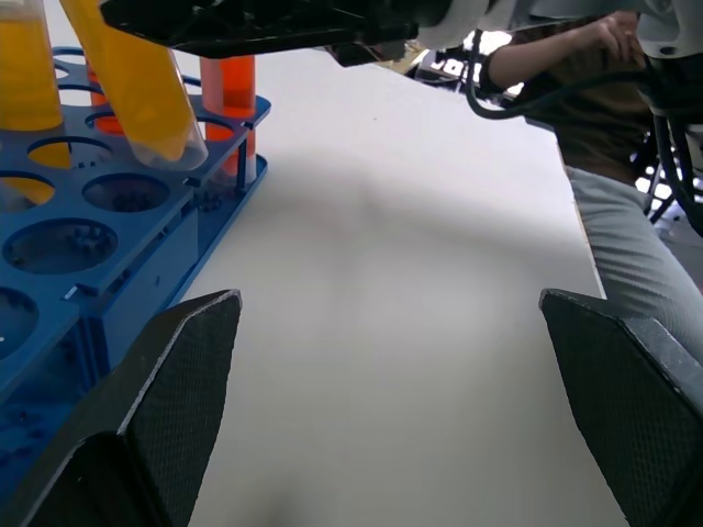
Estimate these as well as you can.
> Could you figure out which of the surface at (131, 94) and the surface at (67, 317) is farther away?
The surface at (131, 94)
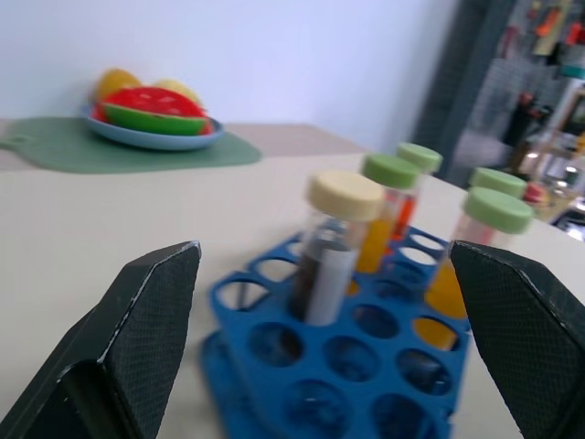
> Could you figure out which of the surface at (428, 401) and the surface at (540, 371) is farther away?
The surface at (428, 401)
